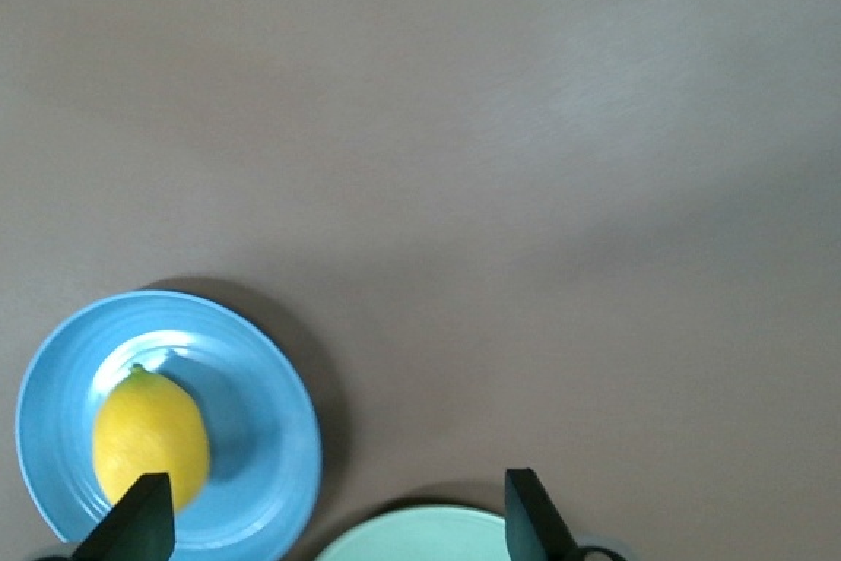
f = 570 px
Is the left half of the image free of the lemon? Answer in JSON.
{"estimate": "no"}

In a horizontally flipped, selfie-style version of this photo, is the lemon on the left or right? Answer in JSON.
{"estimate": "right"}

